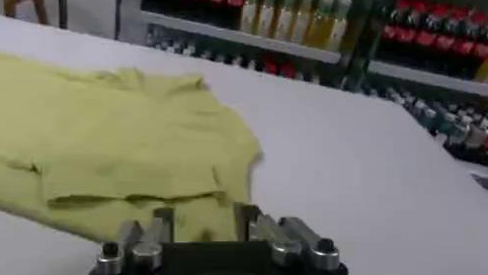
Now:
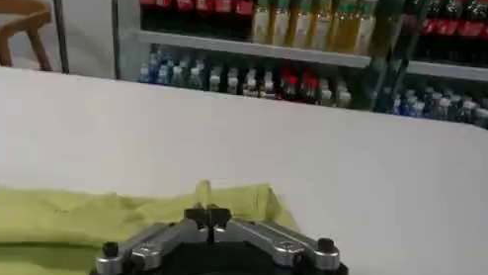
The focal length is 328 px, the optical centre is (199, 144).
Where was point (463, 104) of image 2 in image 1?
[415, 103]
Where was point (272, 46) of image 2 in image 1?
[256, 36]
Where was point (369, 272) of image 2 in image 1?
[281, 161]
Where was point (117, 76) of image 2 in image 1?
hidden
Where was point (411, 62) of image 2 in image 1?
[373, 62]
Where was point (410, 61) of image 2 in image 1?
[372, 61]
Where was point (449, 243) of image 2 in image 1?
[339, 156]
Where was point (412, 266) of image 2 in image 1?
[309, 162]
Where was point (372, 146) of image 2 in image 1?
[310, 105]
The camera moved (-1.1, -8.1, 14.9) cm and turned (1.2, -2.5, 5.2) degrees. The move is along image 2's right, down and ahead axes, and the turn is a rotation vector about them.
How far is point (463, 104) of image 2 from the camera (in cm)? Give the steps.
Match in image 1: (415, 103)
Lens distortion: small
With the camera's turn undone = (415, 103) rotated by (-1.2, 2.5, -5.2) degrees = (431, 88)
Shift in x = 431 − 463 = -32 px
Pixels from centre = 431 − 199 = 232 px
Depth = (focal length × move right − pixels from centre × move ahead) ÷ shift = (328 × (-1.1) − 232 × 14.9) ÷ (-32) = (-360.8 − 3456.8) ÷ (-32) = -3817.6 ÷ (-32) = 119.3 cm
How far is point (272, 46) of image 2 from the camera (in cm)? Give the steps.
Match in image 1: (256, 36)
Lens distortion: small
With the camera's turn undone = (256, 36) rotated by (-1.2, 2.5, -5.2) degrees = (261, 37)
Shift in x = 261 − 272 = -11 px
Pixels from centre = 261 − 199 = 62 px
Depth = (focal length × move right − pixels from centre × move ahead) ÷ shift = (328 × (-1.1) − 62 × 14.9) ÷ (-11) = (-360.8 − 923.8) ÷ (-11) = -1284.6 ÷ (-11) = 116.8 cm
